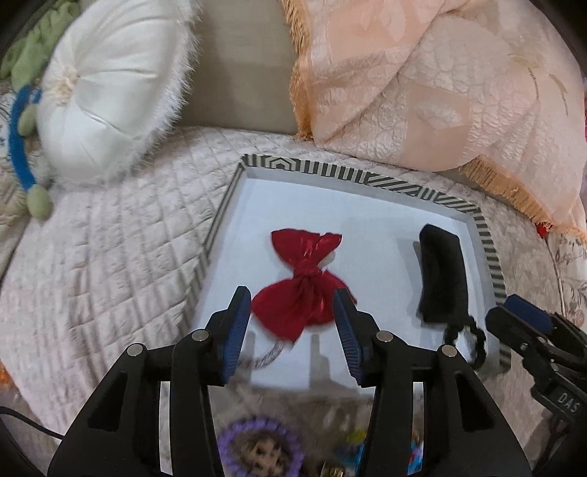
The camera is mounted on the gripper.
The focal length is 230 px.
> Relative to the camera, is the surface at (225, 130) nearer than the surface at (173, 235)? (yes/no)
No.
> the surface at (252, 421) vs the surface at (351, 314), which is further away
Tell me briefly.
The surface at (252, 421) is farther.
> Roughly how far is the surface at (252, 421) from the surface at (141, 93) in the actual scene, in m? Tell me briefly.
The distance is about 0.373 m.
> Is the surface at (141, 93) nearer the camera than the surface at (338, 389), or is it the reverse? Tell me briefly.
The surface at (338, 389) is nearer.
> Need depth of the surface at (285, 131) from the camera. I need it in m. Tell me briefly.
Around 0.360 m.
